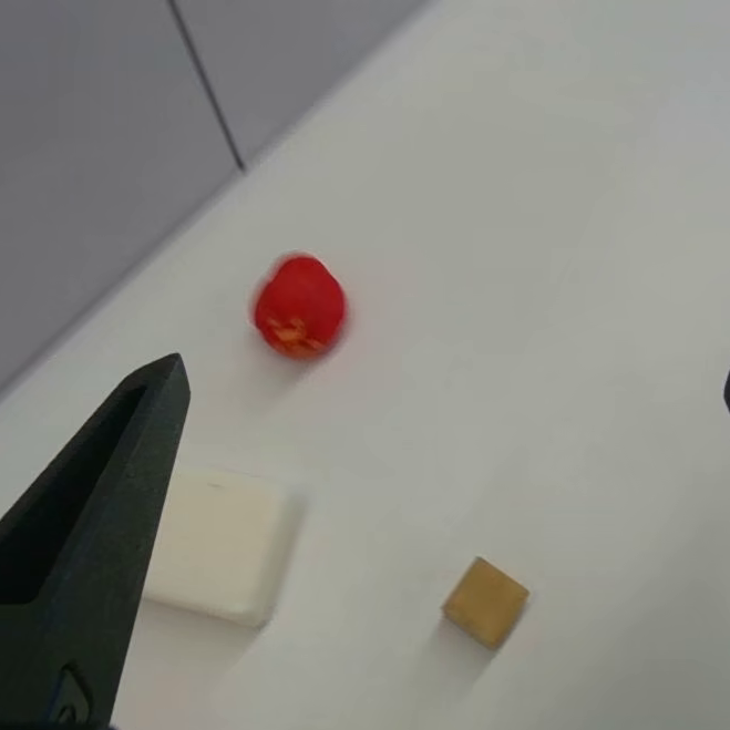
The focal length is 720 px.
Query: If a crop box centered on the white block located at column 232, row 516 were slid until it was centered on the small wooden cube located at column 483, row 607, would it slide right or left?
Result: Right.
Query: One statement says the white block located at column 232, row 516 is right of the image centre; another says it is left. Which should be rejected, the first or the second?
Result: The first.
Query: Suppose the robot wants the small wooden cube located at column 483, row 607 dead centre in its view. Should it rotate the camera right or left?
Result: Right.
